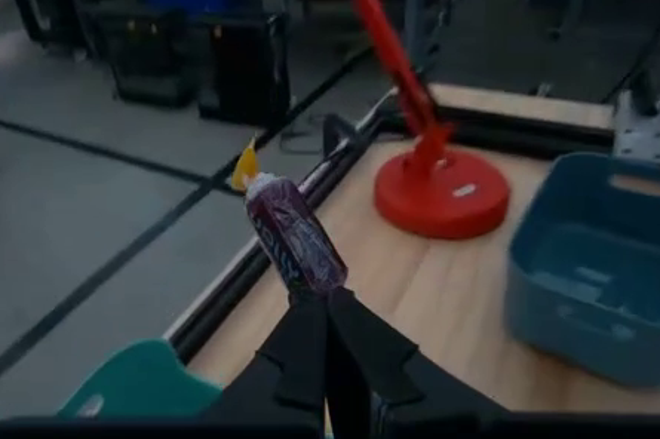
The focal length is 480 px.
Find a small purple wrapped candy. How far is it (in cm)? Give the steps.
Pixel: (294, 233)
Edges: (264, 247), (316, 216)
Apparent span = sqrt((316 - 264)^2 + (247 - 216)^2) = 61 px
True span: about 1.4 cm
Distance = focal length * true span / apparent span = 480 * 1.4 / 61 = 11.0 cm
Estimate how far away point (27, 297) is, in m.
1.69
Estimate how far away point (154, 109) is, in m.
2.85
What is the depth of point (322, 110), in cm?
262.2
